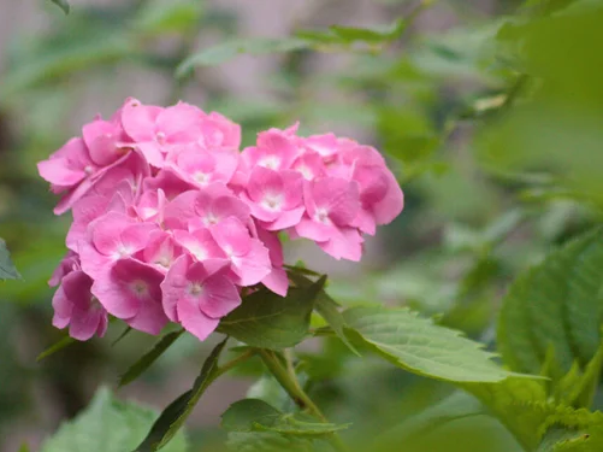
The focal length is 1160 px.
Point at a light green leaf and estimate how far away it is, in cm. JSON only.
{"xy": [423, 346], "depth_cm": 49.2}
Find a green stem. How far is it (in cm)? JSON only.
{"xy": [295, 388], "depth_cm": 50.4}
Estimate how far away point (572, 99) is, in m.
0.25
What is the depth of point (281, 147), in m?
0.50
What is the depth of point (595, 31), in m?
0.25
